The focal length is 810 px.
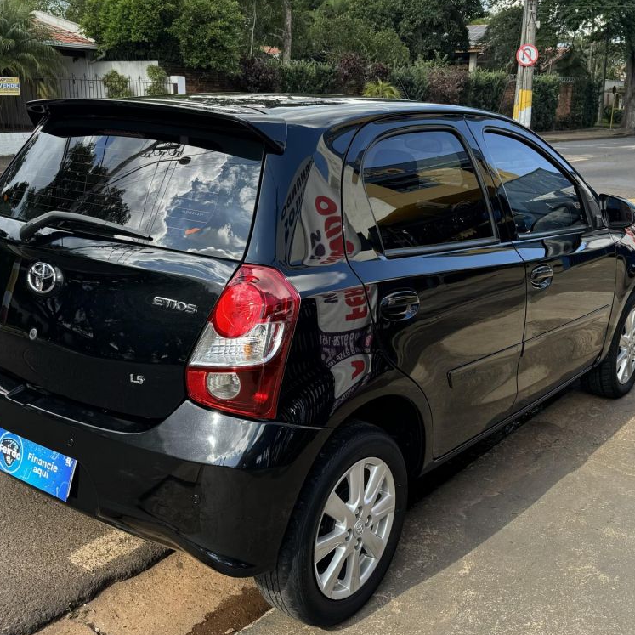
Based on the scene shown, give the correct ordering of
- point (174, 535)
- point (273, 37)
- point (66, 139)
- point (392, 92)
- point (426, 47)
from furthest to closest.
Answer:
1. point (426, 47)
2. point (273, 37)
3. point (392, 92)
4. point (66, 139)
5. point (174, 535)

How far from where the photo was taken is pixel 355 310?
2484mm

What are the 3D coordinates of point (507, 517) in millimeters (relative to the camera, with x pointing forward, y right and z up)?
(3365, 791, -828)

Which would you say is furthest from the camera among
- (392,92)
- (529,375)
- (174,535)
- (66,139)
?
(392,92)

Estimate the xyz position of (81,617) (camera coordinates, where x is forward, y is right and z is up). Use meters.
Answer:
(2.70, -0.78, -0.99)

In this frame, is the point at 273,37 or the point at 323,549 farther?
the point at 273,37

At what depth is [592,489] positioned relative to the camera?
3.64 metres

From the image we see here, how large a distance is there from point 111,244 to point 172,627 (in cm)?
126

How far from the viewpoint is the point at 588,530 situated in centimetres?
328

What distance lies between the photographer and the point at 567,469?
3823mm

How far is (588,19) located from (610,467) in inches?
1576

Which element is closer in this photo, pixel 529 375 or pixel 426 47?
pixel 529 375

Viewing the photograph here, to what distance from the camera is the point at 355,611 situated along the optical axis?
2.69m

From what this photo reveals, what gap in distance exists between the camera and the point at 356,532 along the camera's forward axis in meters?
2.62

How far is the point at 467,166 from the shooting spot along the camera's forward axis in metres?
3.22

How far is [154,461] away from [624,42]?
142 feet

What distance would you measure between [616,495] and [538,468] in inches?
14.7

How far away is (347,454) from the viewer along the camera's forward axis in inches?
97.4

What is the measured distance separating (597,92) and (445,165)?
4653 cm

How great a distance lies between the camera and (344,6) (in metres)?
45.0

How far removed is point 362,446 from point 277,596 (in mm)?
523

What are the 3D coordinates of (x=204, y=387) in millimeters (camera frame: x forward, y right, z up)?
(2290, -319, -196)

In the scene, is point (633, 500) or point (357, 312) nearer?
point (357, 312)
